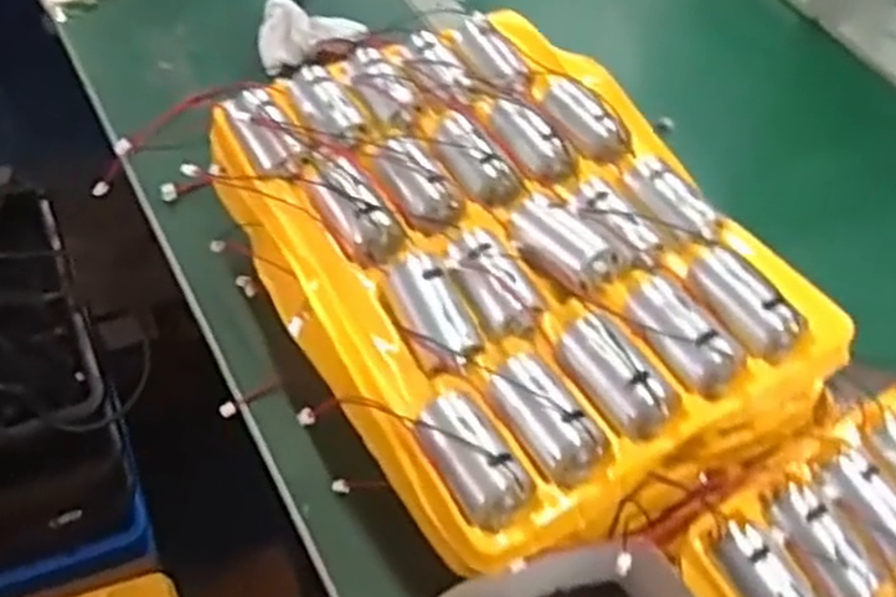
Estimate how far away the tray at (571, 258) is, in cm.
55.5
